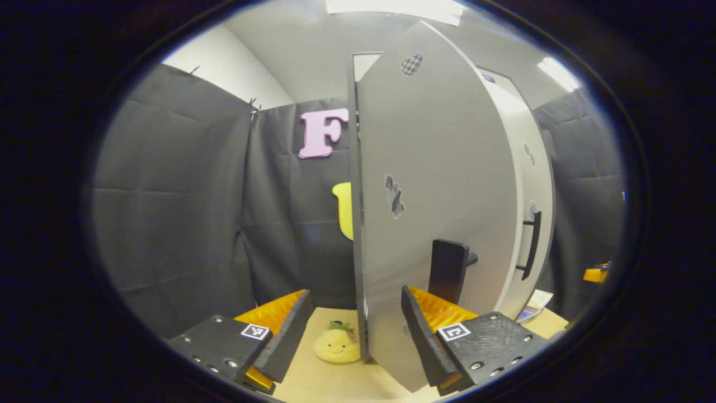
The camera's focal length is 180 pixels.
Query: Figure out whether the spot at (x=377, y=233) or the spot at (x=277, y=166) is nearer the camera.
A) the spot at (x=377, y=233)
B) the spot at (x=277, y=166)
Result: A) the spot at (x=377, y=233)
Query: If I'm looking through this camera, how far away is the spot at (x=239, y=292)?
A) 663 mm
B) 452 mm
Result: A) 663 mm
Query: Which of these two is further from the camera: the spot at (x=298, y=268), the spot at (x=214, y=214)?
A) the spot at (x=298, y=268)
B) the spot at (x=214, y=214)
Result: A) the spot at (x=298, y=268)
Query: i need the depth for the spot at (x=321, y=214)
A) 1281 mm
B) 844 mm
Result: B) 844 mm
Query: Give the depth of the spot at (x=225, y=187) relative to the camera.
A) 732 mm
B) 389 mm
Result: A) 732 mm
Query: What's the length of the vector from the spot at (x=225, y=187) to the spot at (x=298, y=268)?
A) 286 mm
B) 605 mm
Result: B) 605 mm
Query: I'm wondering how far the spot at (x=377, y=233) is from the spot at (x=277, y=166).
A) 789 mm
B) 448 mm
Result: A) 789 mm
